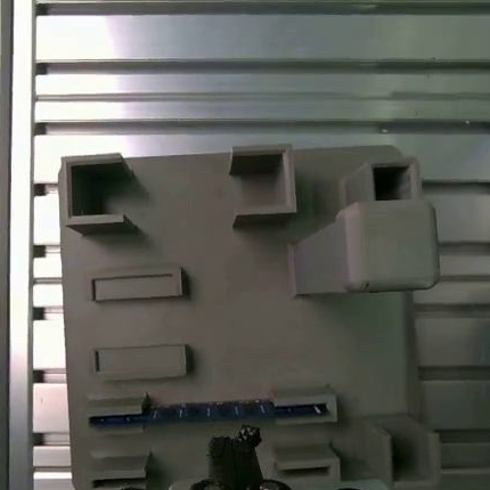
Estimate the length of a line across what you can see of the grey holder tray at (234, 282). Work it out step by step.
Actual size ≈ 21.5 cm
Edge pixels: (65, 323), (411, 315)
Size in the image = sqrt((411 - 65)^2 + (323 - 315)^2) = 346 px
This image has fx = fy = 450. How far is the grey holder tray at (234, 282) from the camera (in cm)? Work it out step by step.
Distance from the camera = focal length * actual size / size in the image = 450 * 21.5 / 346 = 28.0 cm
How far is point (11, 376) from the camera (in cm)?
28.4
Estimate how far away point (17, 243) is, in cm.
28.7
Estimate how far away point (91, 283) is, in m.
0.267
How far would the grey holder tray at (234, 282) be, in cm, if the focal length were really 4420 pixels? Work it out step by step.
Distance from the camera = focal length * actual size / size in the image = 4420 * 21.5 / 346 = 274.7 cm
